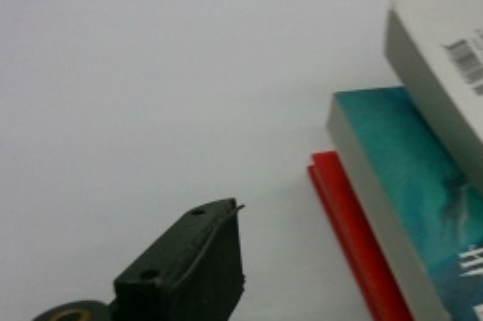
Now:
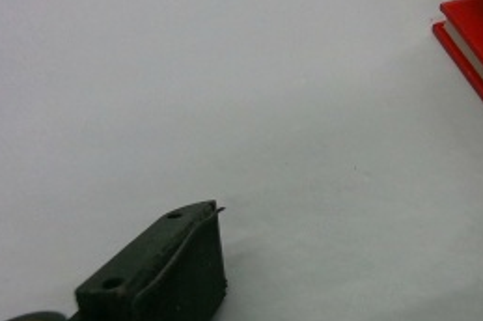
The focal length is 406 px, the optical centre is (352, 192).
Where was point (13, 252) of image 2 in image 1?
out of view
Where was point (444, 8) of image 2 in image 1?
[313, 156]
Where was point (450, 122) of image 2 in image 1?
[305, 242]
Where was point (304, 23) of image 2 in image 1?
[213, 153]
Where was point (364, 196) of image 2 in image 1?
hidden
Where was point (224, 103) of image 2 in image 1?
[138, 213]
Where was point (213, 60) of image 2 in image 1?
[135, 177]
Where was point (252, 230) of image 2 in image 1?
hidden
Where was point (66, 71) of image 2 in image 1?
[10, 174]
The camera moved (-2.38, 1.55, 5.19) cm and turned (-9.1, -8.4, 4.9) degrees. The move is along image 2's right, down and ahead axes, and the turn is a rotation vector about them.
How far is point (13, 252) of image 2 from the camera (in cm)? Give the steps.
Same point in image 1: out of view, so can't triangulate
Depth: about 10.4 cm
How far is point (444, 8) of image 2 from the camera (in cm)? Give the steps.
Same point in image 1: (313, 156)
Lens distortion: small
Without the rotation = (313, 156) rotated by (9.1, 8.4, -4.9) degrees = (367, 91)
Parallax in y = 91 - 8 = 83 px
Pixels from centre = 91 - 192 = -101 px
Depth = (focal length * move down - pixels from centre * move ahead) / parallax = (406 * 1.55 - (-101) * 5.19) / 83 = (629.3 - (-524.19)) / 83 = 1153.49 / 83 = 13.9 cm
